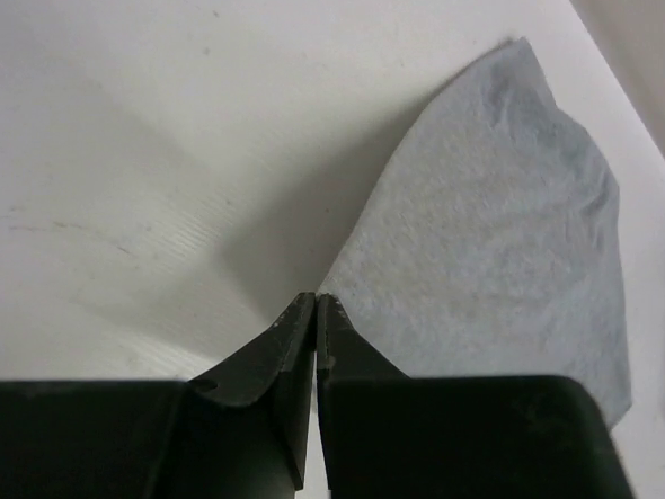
* **which farther point 250,493 or point 457,337:** point 457,337
* **measured depth of point 240,115:** 25.4 cm
* **point 457,337 → point 422,158 length:** 13.2 cm
* **point 161,235 distance from viewpoint:** 22.6 cm
* **front-most of point 422,158, point 220,181:** point 220,181
